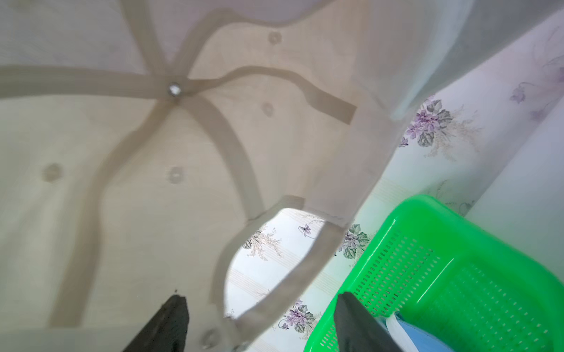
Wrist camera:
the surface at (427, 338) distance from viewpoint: 0.299m
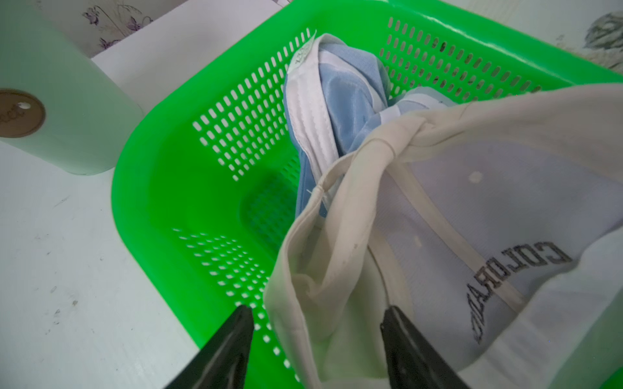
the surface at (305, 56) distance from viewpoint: 0.169m
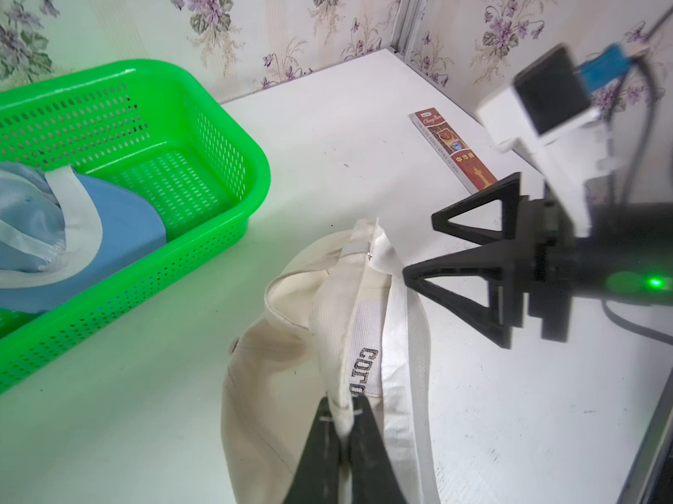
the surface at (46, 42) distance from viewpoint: 0.341m
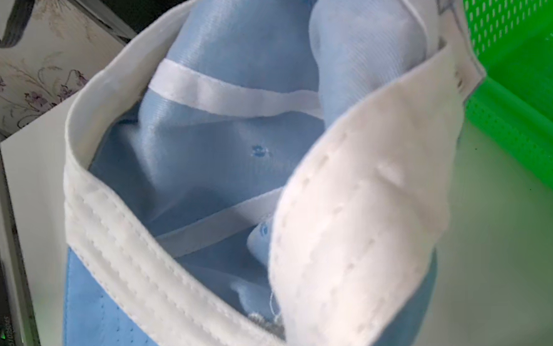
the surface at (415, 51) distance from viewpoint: 0.096m
